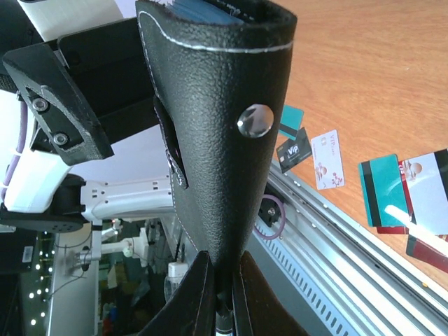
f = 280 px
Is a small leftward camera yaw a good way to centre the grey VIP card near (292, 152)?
no
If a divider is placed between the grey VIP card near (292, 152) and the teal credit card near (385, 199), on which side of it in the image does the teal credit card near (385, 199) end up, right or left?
right
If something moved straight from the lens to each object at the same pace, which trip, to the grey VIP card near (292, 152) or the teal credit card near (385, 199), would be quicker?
the teal credit card
